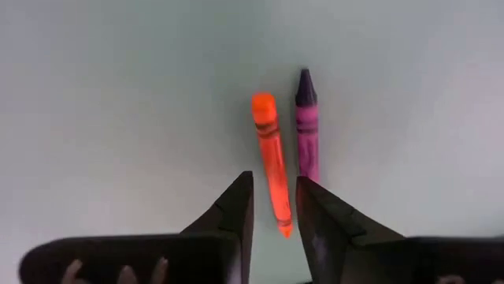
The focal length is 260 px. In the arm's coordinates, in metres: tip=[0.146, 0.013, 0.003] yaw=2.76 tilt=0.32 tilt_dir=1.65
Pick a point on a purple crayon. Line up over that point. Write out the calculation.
Purple crayon: at (306, 129)
Where the gripper would land: (277, 173)
Error right in the picture ≈ 0.012 m
Error up in the picture ≈ 0.020 m
Picture right, in the arm's axes = (cos(yaw), sin(yaw)) = (cos(2.76), sin(2.76)) = (-0.928, 0.372)
Picture up, in the arm's axes = (-sin(yaw), cos(yaw)) = (-0.372, -0.928)
Move = error right · picture right + error up · picture up = 0.012 · (-0.928, 0.372) + 0.020 · (-0.372, -0.928) = (-0.019, -0.014) m
Goal = tip + move = (0.146, 0.013) + (-0.019, -0.014) = (0.127, -0.001) m
Distance to move = √((-0.019)² + (-0.014)²) = 0.024 m
Lined up to begin with (within 0.02 m)? 0.024 ≥ 0.02, so no
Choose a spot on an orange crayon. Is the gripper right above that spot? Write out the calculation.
Orange crayon: at (270, 150)
Where the gripper would land: (277, 173)
Error right in the picture ≈ -0.004 m
Error up in the picture ≈ 0.012 m
Picture right, in the arm's axes = (cos(yaw), sin(yaw)) = (cos(2.76), sin(2.76)) = (-0.928, 0.372)
Picture up, in the arm's axes = (-sin(yaw), cos(yaw)) = (-0.372, -0.928)
Move = error right · picture right + error up · picture up = -0.004 · (-0.928, 0.372) + 0.012 · (-0.372, -0.928) = (-0.001, -0.013) m
Goal = tip + move = (0.146, 0.013) + (-0.001, -0.013) = (0.145, 0.000) m
Distance to move = √((-0.001)² + (-0.013)²) = 0.013 m
Lined up (within 0.02 m)? 0.013 < 0.02, so yes
